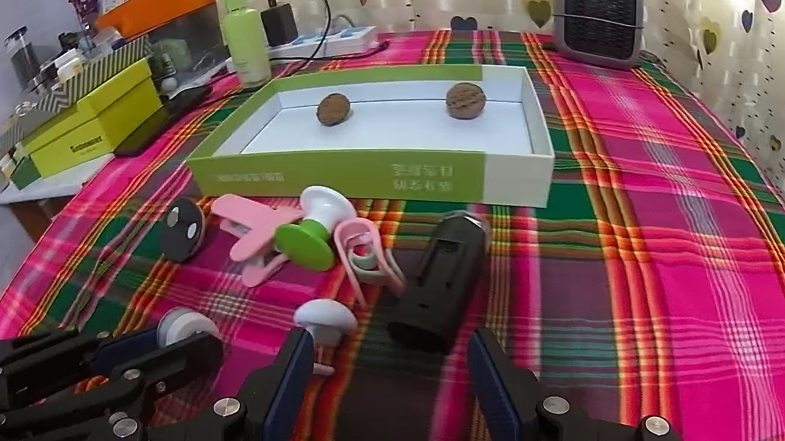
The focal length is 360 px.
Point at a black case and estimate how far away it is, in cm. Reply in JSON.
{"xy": [439, 281], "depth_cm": 14.6}
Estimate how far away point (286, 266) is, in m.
0.189
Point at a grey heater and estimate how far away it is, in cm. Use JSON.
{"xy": [597, 17], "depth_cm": 31.3}
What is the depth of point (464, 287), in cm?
14.5
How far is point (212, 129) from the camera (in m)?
0.350
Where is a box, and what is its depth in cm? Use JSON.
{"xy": [367, 177], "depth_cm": 20.4}
